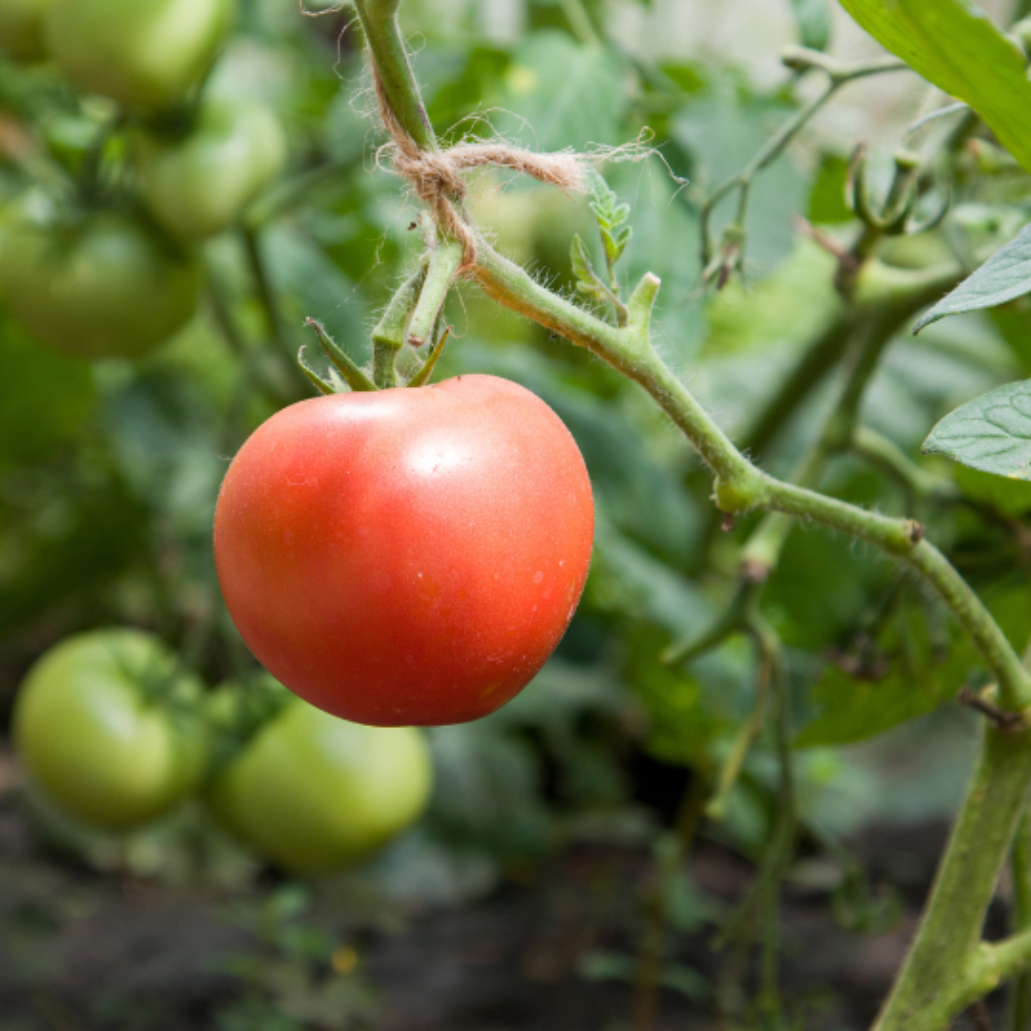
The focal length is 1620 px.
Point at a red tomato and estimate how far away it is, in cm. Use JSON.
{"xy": [405, 548], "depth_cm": 26.8}
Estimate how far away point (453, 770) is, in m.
0.652
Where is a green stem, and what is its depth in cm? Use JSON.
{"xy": [785, 136], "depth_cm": 36.6}
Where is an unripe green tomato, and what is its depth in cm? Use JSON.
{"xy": [323, 789], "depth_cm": 51.2}
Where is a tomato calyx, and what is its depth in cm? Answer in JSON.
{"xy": [361, 375], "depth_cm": 27.7}
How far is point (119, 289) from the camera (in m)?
0.464
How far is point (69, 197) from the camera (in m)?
0.480
